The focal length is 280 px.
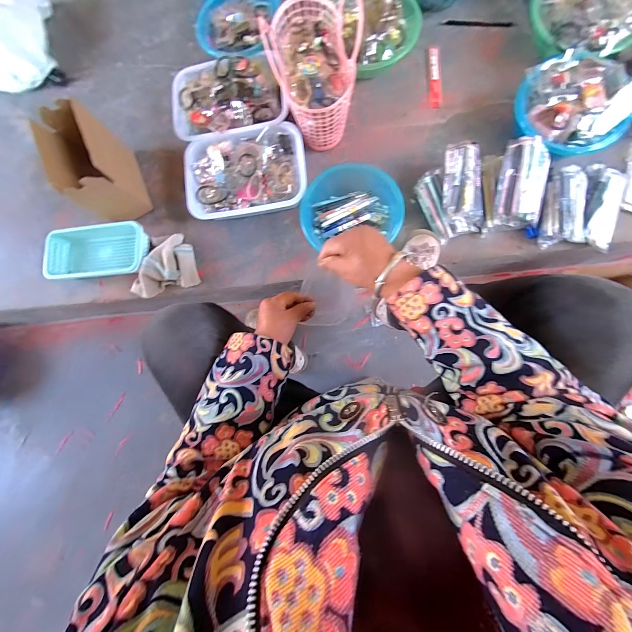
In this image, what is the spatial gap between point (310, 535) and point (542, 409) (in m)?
0.24

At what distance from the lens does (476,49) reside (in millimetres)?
710

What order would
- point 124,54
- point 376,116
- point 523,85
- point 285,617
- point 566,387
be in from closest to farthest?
point 285,617 < point 566,387 < point 523,85 < point 376,116 < point 124,54

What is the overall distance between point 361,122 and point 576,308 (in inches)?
26.42

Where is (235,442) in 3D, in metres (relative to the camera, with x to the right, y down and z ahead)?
(-0.100, 0.158, 0.352)

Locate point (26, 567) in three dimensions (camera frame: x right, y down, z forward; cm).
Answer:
(-104.7, 90.8, 102.2)

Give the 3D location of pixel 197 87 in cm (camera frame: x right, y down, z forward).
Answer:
(-29.3, -56.7, 70.2)

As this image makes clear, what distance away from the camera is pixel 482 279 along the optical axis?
0.86m

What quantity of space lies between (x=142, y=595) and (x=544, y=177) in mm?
877

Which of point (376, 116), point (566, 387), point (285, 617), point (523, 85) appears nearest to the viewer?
point (285, 617)

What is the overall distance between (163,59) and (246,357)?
0.98 meters

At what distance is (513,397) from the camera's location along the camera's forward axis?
27.8 centimetres

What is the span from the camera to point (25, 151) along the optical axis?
33.77 inches

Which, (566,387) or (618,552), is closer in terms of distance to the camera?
(618,552)

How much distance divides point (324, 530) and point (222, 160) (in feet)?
2.48

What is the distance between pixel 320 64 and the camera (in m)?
0.60

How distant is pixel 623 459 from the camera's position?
196 millimetres

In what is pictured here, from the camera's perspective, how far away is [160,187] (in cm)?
77.7

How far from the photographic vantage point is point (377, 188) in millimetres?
654

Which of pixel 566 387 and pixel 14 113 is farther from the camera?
pixel 14 113

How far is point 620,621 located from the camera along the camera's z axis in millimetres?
94

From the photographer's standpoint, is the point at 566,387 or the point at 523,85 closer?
the point at 566,387

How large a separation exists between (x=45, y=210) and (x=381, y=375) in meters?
1.13
